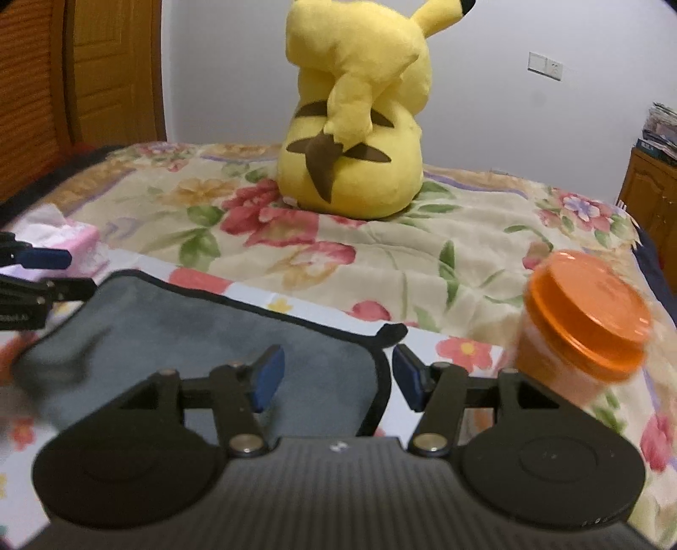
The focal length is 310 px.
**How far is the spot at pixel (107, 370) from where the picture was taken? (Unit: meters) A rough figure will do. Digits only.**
0.19

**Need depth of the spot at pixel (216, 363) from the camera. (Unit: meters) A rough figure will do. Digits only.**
0.22

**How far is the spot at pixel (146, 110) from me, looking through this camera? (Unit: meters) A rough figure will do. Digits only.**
1.30

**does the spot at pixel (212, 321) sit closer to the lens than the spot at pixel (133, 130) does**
yes

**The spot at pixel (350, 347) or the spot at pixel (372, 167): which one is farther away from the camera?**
spot at pixel (372, 167)

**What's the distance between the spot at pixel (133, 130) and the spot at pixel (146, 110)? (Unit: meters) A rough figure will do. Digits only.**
0.14

